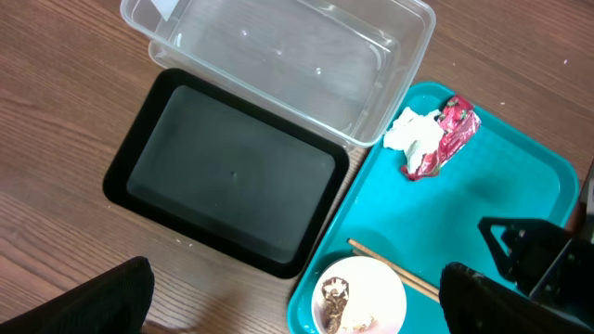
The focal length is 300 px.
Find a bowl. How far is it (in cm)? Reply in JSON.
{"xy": [376, 288], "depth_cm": 39.9}
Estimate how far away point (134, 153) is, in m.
0.397
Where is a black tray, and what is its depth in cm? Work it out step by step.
Location: (225, 173)
Endpoints: (131, 128), (323, 219)
Apparent span = √((323 − 131)² + (219 − 128)²) = 212 px
Real span ≈ 27.9 cm
Distance from the camera = focal length × real span / apparent span = 300 × 27.9 / 212 = 39.5 cm
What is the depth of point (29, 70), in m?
0.401
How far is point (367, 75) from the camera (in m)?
0.439
